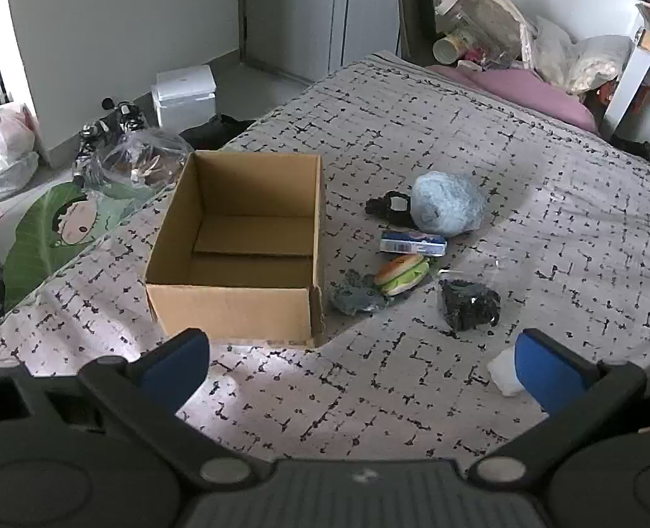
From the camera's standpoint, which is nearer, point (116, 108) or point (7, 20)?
point (7, 20)

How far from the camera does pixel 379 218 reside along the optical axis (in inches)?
21.80

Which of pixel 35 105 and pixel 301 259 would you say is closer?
pixel 301 259

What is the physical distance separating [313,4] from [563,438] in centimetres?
158.5

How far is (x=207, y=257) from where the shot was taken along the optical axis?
0.502 m

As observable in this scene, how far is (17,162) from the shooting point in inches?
44.74

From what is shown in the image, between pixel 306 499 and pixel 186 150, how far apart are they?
1.287m

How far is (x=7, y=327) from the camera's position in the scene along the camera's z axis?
16.37 inches

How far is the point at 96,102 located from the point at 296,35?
72.0 cm

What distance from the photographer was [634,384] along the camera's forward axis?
7.6 cm

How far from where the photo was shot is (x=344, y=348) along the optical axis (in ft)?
1.425

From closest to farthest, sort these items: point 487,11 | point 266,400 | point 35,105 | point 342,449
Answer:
point 342,449 → point 266,400 → point 487,11 → point 35,105

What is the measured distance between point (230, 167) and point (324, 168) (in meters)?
0.153

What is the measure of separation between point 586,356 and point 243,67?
1649mm

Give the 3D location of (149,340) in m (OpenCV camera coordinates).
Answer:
(-0.169, 0.076, 0.430)

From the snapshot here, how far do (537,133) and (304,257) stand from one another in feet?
1.467

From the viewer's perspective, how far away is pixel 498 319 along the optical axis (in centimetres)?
42.5

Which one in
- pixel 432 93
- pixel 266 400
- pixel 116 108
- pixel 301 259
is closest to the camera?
pixel 266 400

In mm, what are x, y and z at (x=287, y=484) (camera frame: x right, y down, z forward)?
(-6, 30, 60)

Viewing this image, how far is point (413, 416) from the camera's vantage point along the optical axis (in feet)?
1.255

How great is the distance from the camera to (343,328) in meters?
0.449

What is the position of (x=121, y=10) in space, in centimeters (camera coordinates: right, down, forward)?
(-63.4, -74.1, 117.4)

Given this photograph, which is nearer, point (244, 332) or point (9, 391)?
point (9, 391)
